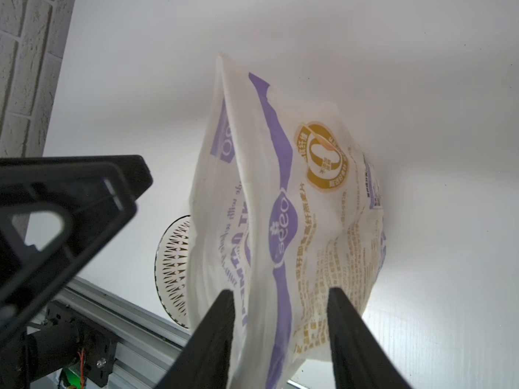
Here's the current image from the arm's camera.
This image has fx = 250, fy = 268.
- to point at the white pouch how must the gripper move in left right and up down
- Correction is 0.000 metres left and 0.010 metres up.
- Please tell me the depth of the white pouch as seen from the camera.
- Looks like 0.116 metres.
